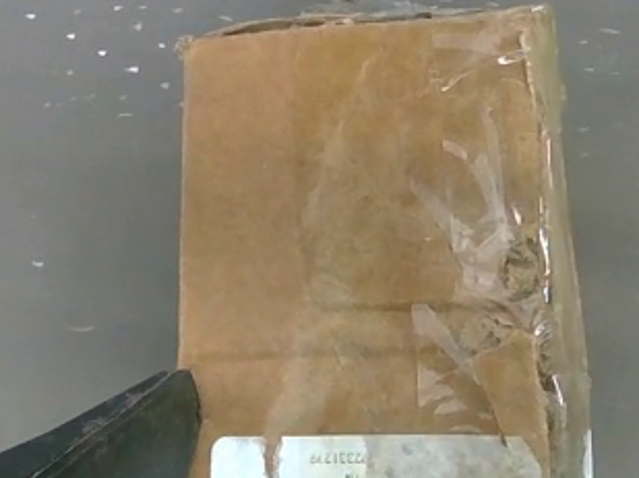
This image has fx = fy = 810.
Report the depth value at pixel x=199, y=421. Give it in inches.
6.0
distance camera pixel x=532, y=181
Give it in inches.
5.8
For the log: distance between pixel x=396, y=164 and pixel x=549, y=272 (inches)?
1.4
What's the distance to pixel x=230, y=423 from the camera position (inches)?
5.9
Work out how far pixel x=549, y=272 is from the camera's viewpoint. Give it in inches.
5.6
